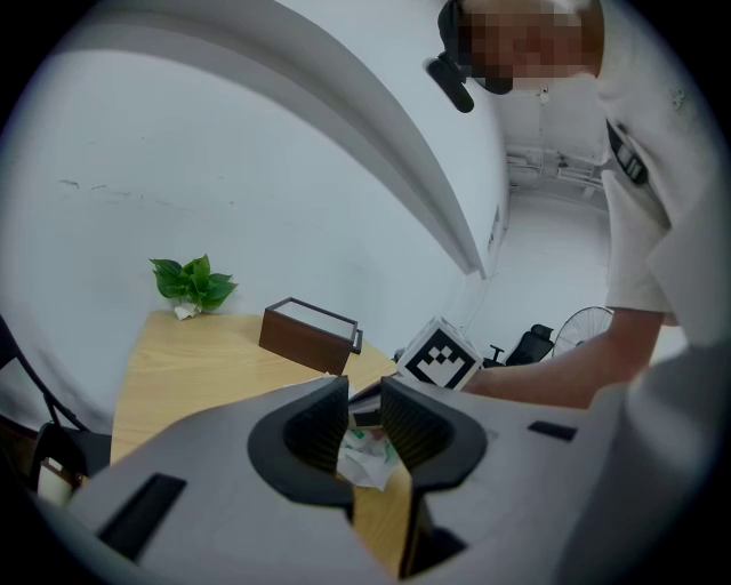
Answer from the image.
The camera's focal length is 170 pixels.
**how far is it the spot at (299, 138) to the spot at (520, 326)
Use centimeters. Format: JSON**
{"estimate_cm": 312.2}

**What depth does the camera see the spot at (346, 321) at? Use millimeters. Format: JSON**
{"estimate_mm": 466}

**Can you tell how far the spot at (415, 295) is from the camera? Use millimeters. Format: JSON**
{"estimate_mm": 1173}

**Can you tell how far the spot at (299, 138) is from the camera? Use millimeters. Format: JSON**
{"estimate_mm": 383}

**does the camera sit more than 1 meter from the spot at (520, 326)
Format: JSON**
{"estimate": true}

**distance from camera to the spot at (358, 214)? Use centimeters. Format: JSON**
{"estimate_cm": 62.5}

